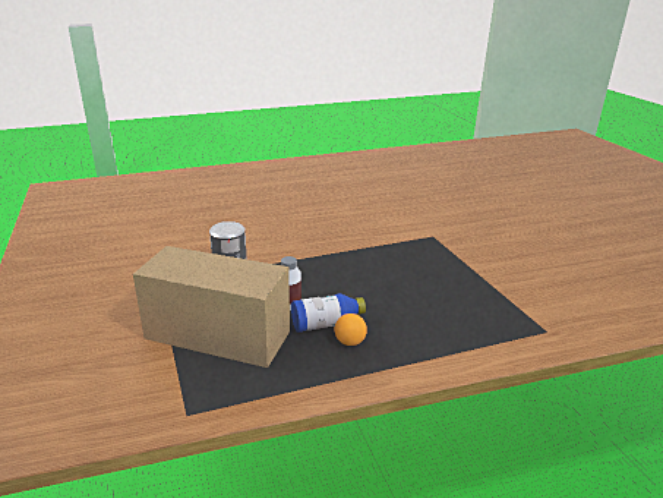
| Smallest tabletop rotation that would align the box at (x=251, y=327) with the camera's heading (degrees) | 74 |
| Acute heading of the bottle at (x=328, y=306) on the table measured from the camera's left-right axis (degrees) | 18 |
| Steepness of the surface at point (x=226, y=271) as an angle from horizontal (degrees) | 0 |
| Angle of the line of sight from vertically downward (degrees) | 62 |
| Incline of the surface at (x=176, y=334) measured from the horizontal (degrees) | 90 |
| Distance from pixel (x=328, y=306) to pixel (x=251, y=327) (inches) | 7 |
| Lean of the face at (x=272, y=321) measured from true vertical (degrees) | 0 |
